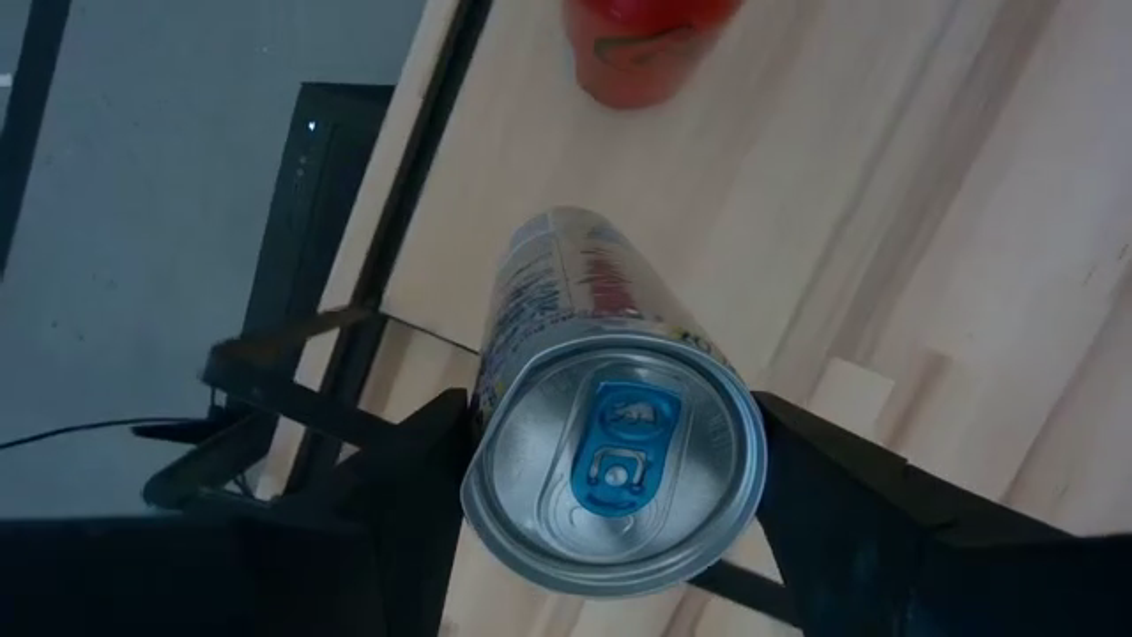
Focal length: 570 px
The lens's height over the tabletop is 29 centimeters.
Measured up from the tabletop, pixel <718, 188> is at 0 centimeters.
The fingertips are 18 centimeters off the tabletop.
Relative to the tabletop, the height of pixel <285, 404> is 13 centimeters.
